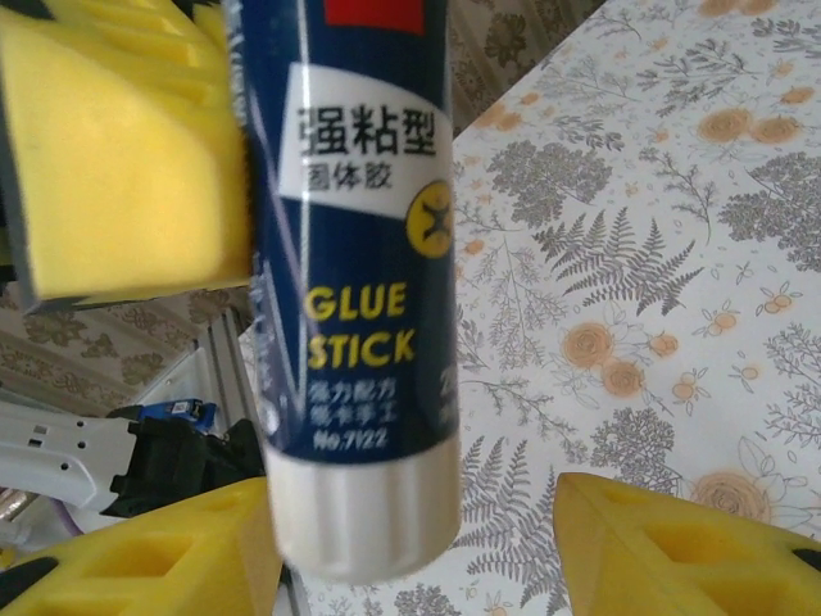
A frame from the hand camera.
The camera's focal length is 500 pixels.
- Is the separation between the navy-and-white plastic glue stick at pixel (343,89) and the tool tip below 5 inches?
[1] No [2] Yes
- 2
